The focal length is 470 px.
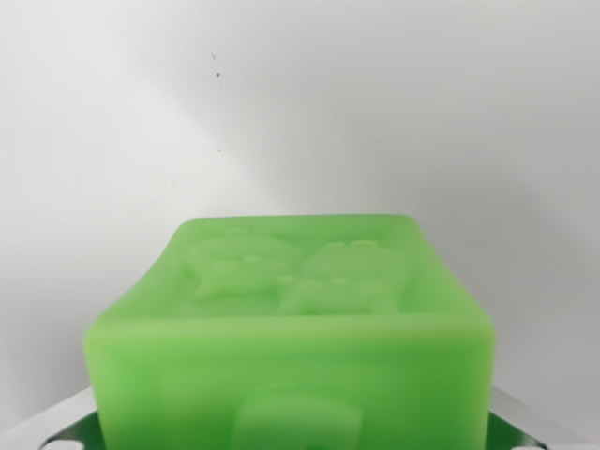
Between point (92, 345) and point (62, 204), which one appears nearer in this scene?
point (92, 345)

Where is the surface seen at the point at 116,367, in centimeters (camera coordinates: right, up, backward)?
(-2.5, -1.9, -6.3)

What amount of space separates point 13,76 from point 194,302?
70 mm

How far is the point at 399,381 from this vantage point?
0.065 meters

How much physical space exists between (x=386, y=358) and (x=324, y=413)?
1.2 cm

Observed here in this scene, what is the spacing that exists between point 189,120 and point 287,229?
0.033 m

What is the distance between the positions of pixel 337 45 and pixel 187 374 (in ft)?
0.236

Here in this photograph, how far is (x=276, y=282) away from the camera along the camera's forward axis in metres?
0.077

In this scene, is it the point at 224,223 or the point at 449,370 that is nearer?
the point at 449,370

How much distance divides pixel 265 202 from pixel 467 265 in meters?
0.050

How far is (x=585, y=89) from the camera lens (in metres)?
0.102

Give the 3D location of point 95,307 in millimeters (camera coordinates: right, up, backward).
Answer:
(-52, -20, -118)

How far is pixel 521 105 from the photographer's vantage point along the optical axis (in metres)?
0.103

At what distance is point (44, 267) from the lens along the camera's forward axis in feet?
0.378

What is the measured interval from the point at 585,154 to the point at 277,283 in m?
0.077

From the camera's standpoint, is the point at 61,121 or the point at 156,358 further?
the point at 61,121

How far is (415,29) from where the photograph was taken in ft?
0.325

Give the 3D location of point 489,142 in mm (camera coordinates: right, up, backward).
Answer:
(40, 19, -106)

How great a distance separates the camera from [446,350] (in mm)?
63

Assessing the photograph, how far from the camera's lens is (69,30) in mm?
100

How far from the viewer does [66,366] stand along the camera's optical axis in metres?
0.123
